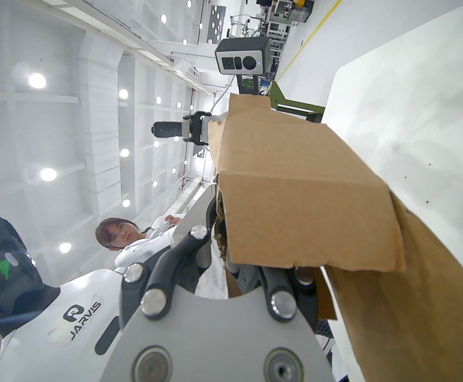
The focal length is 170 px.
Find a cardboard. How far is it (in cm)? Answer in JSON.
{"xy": [302, 202], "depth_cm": 6.8}
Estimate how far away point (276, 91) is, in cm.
79.0
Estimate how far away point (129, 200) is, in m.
5.002
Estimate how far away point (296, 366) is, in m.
0.042
